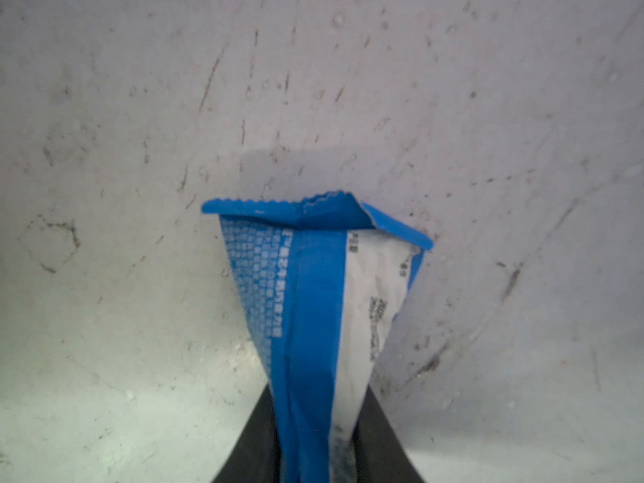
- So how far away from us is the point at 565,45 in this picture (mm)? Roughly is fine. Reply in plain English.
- I'd say 80 mm.
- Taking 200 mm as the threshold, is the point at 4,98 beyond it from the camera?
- no
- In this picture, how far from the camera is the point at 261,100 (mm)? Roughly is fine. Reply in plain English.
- Its depth is about 88 mm.
